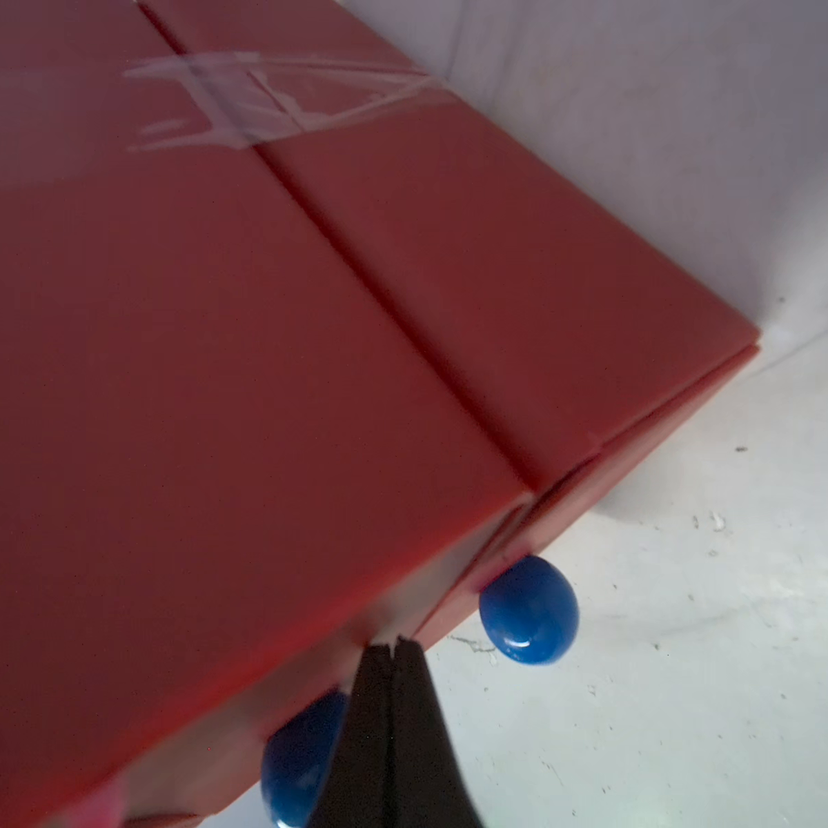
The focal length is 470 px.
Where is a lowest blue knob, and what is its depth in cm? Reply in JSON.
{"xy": [526, 602], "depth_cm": 13.9}
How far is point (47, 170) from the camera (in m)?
0.09
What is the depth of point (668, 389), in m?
0.09
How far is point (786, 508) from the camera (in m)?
0.11
